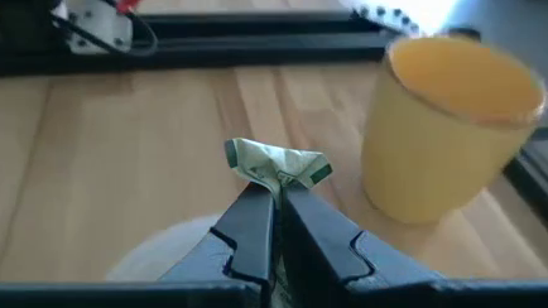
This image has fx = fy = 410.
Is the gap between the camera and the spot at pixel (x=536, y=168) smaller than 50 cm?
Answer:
Yes.
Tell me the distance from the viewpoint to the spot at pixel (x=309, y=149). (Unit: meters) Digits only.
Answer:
0.323
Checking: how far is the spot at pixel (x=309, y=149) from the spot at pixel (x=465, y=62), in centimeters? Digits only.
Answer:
12.3
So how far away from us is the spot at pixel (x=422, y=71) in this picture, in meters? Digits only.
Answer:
0.259
